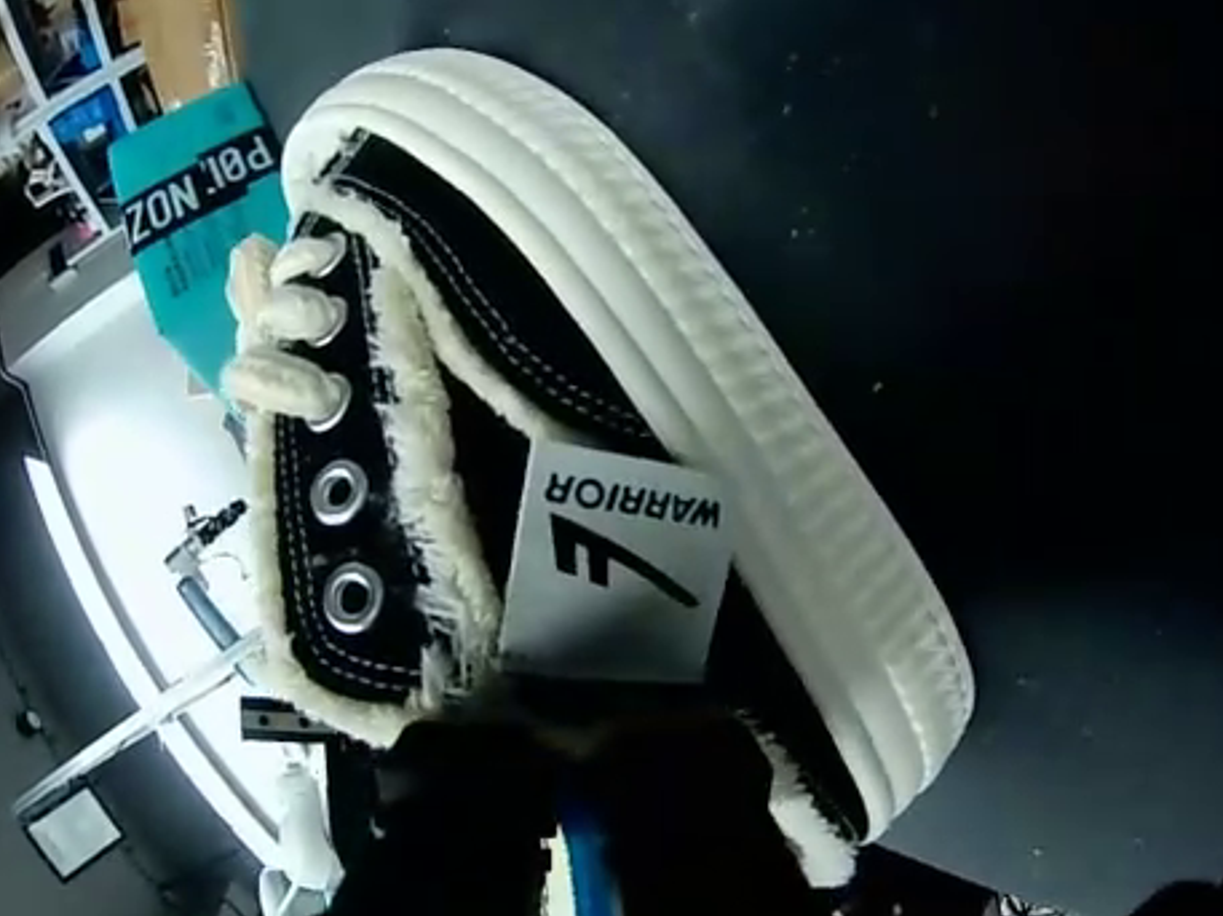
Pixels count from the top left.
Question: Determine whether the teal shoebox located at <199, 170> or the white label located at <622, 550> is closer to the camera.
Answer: the white label

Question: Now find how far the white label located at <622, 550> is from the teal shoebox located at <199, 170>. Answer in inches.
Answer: 18.6 in

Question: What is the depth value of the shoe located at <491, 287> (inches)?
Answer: 4.0 in

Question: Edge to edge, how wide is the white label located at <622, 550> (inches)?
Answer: 1.4 in

